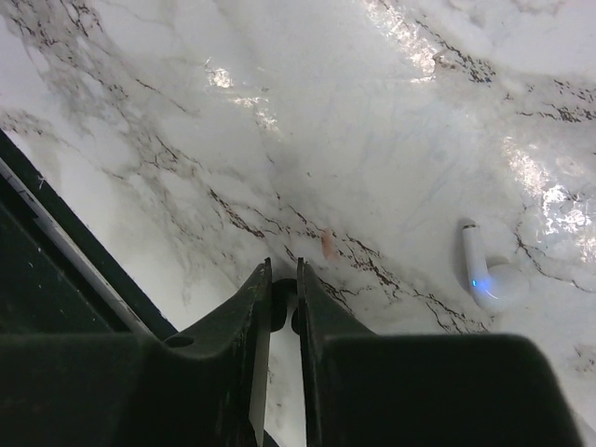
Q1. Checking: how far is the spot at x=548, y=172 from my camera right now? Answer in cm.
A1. The camera is 12.1cm from the spot at x=548, y=172.

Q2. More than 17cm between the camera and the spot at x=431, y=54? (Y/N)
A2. N

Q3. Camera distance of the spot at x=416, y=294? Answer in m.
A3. I'd estimate 0.144m.

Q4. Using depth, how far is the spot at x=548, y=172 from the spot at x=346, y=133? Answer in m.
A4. Best guess: 0.069m.

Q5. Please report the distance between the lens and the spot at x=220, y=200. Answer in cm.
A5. That's 15.7cm.

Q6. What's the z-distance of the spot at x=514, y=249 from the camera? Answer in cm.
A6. The camera is 13.0cm from the spot at x=514, y=249.

